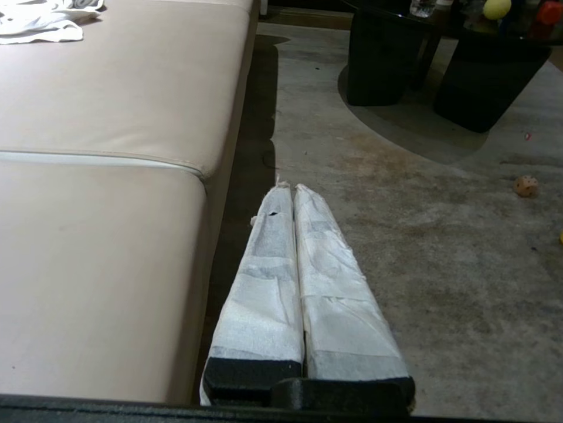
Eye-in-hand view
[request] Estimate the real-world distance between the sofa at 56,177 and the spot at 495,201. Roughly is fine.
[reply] About 1216 mm apart.
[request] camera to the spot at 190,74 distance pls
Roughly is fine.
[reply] 689 mm.
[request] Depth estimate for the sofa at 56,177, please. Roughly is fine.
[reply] I'd estimate 445 mm.
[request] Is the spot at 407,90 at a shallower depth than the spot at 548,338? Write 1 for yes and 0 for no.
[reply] 0
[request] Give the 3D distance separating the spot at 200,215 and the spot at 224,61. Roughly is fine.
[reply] Close to 432 mm.
